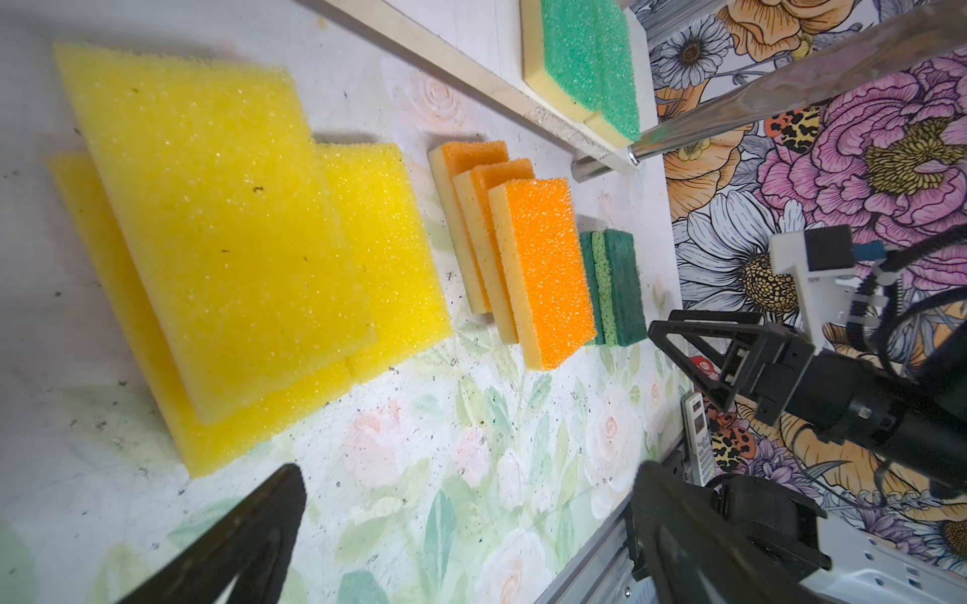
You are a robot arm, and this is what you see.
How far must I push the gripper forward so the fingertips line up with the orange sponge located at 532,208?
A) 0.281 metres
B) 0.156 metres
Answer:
B
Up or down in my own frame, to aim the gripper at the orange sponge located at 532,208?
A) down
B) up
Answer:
B
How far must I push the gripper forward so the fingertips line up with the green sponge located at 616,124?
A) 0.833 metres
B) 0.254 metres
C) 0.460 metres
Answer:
B
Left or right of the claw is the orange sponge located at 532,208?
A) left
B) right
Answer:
B
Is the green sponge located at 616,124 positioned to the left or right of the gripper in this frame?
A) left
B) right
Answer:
B
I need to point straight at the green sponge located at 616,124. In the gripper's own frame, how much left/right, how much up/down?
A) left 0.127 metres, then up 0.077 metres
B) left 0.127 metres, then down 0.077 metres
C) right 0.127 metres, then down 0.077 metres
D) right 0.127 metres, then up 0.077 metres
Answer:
D
